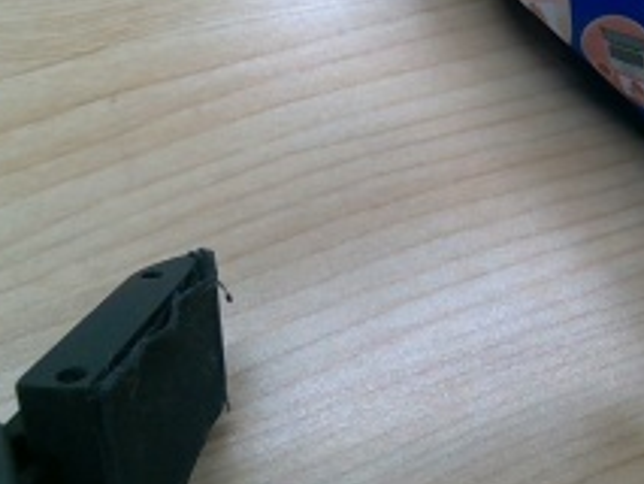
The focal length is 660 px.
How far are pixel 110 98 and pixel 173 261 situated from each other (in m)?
0.065

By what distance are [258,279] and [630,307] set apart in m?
0.069

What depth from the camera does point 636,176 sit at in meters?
0.131

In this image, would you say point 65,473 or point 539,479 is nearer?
point 65,473

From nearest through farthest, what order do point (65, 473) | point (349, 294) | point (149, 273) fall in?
point (65, 473)
point (149, 273)
point (349, 294)

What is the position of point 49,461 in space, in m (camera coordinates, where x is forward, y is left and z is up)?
(0.066, 0.026, -0.022)

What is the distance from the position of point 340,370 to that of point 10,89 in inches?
3.62

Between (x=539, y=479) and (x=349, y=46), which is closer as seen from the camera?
(x=539, y=479)

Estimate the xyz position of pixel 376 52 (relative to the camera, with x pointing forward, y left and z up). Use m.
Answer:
(0.149, -0.013, 0.042)

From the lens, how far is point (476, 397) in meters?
0.108

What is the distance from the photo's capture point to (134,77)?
0.147 m

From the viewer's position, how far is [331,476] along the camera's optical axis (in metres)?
0.103

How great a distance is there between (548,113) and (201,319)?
0.300 ft

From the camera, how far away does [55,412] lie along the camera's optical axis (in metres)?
0.065

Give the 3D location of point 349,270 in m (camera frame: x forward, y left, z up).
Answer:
(0.121, -0.005, -0.005)

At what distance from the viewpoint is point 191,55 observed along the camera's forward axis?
150mm

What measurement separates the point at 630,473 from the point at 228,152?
0.095 meters

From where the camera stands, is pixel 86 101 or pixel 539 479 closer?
pixel 539 479

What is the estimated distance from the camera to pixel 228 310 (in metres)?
0.118

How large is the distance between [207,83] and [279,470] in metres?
0.083

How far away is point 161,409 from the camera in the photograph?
76mm

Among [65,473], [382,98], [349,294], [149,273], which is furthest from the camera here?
[382,98]

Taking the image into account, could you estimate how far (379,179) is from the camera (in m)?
0.132
